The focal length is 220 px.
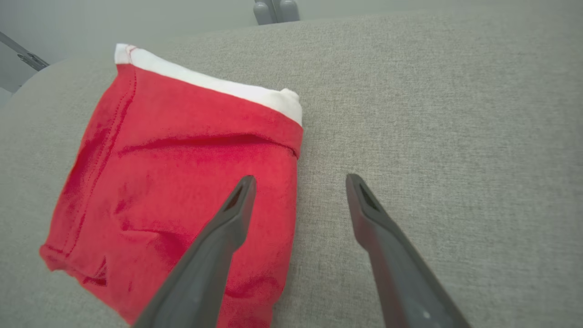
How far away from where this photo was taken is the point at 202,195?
14.8 cm

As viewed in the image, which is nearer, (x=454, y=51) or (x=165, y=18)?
(x=454, y=51)

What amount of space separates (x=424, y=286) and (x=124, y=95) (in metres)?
0.202

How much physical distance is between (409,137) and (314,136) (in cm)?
6.8

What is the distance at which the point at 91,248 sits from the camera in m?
0.137

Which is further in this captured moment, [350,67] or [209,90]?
[350,67]

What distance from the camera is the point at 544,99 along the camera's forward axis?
153 mm

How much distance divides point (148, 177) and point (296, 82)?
14.5 cm

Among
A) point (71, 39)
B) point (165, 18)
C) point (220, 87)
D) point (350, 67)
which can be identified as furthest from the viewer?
point (71, 39)

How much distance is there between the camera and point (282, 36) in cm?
25.6

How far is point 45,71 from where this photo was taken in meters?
0.379

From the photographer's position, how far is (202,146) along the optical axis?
6.05 inches

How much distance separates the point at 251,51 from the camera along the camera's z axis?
0.822 ft

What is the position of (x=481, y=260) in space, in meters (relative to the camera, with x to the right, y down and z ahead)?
(0.106, 0.054, 0.122)

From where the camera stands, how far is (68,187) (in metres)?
0.160

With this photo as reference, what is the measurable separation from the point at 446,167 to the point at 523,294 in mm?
78

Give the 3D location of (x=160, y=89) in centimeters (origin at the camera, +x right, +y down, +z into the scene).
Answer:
(-9.0, -5.0, 15.2)

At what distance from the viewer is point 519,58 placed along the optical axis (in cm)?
17.3

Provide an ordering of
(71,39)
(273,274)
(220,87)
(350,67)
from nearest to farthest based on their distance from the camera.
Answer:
(273,274), (220,87), (350,67), (71,39)

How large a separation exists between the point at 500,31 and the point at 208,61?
289mm

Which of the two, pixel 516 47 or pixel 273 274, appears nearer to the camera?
pixel 273 274

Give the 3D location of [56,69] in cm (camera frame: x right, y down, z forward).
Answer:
(-41.2, -16.5, 36.9)

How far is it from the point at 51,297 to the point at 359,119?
0.299 metres
